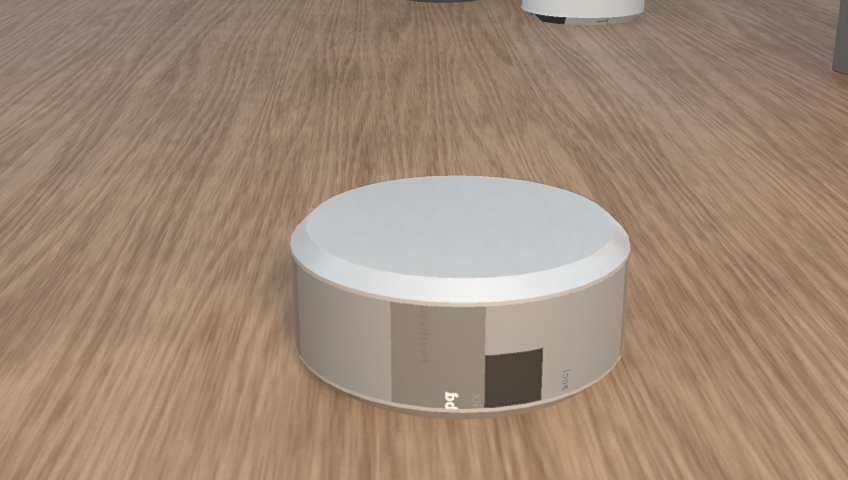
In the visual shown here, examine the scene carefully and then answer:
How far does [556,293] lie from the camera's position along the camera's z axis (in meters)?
0.25

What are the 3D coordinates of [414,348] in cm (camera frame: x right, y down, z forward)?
(-0.2, 2.4, 24.7)

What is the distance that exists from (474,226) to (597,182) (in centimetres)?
16.1

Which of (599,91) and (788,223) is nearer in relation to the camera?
(788,223)

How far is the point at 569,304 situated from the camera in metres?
0.25

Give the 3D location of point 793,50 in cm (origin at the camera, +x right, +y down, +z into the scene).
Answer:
(22.4, -11.5, 67.6)

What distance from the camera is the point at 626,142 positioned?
1.576 ft

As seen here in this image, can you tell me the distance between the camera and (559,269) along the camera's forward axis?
0.25m

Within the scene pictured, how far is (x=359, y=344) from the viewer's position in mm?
253

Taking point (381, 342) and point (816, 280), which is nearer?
point (381, 342)

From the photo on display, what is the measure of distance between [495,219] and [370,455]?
0.07 metres

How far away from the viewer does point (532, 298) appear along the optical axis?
24.4cm

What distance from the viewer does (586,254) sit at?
258mm

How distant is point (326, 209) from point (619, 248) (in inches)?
2.98

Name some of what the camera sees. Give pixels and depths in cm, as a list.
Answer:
- can [459, 295]: 24.2 cm

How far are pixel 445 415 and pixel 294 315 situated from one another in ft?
0.16

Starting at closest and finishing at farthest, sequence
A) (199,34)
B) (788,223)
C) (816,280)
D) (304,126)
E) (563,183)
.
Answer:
(816,280) → (788,223) → (563,183) → (304,126) → (199,34)

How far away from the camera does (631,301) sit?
1.049ft
